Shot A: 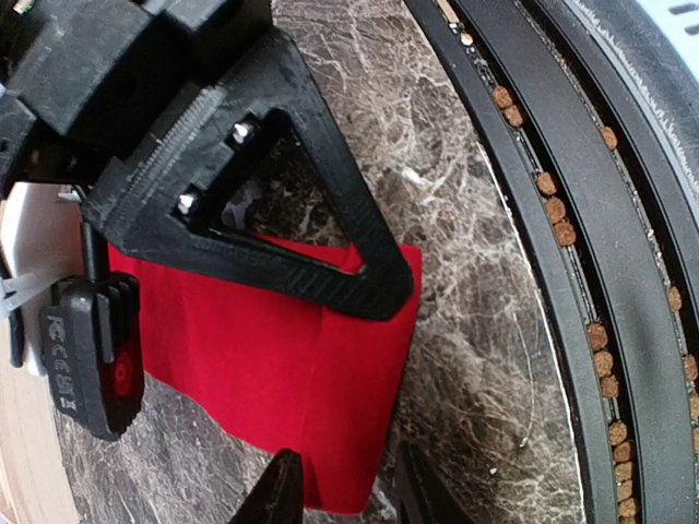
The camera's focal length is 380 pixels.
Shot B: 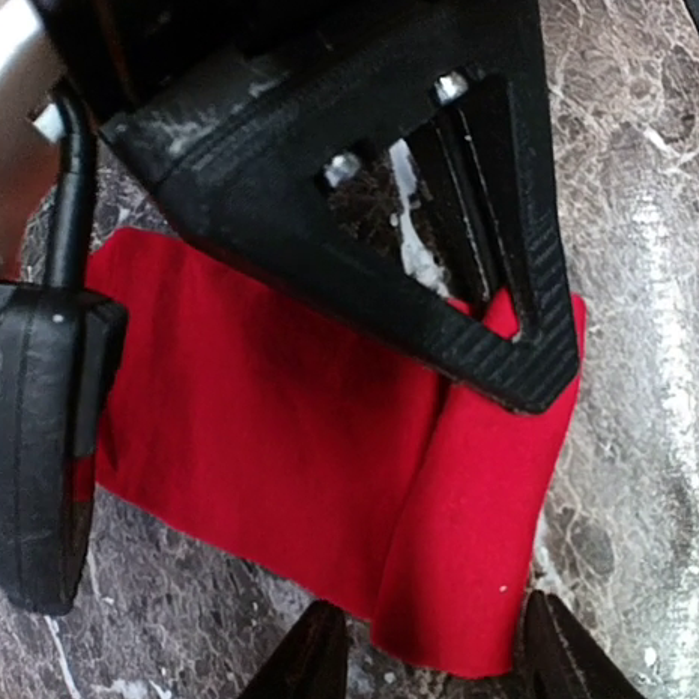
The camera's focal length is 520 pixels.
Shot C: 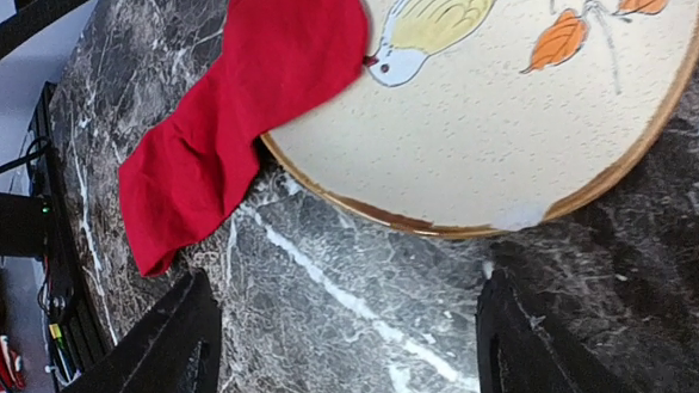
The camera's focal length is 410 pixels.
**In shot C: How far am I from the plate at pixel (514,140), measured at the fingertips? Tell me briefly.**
7.5 cm in a straight line.

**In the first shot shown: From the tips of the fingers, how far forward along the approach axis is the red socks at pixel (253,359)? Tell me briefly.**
The red socks at pixel (253,359) is 4.7 cm ahead.

